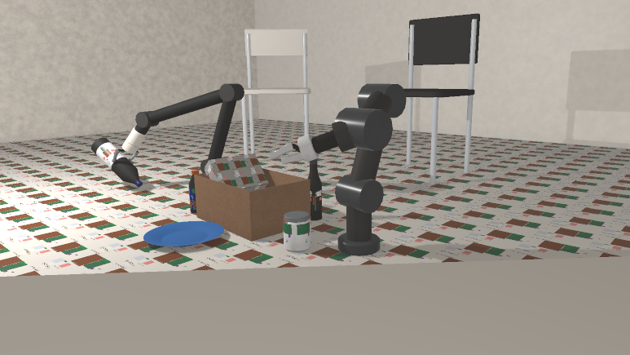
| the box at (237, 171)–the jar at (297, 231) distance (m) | 0.47 |
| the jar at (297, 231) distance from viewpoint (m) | 1.43 |
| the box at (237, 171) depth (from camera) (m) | 1.78 |
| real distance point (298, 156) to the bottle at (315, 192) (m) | 0.49 |
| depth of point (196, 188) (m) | 1.80 |
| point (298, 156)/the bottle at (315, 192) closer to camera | point (298, 156) |
